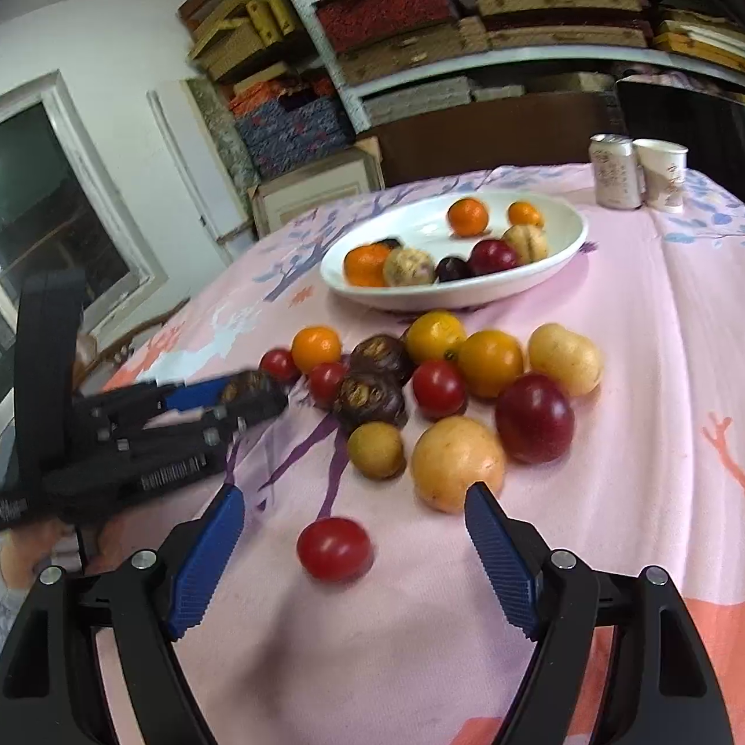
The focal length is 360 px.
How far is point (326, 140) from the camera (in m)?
1.204
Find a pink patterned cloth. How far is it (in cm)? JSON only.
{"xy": [432, 643], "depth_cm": 10.9}
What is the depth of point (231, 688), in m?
0.113
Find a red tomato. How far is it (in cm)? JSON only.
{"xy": [332, 550], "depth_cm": 13.7}
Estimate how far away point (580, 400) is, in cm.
16.2
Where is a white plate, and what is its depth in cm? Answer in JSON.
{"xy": [419, 223], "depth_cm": 39.0}
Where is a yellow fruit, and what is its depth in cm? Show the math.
Location: (458, 453)
Endpoints: (414, 484), (498, 441)
Size in the image = sqrt((498 - 414)^2 + (484 - 441)^2) = 94 px
True size ≈ 4.0 cm
Depth = focal length * true size / size in the image = 360 * 4.0 / 94 = 15.3 cm
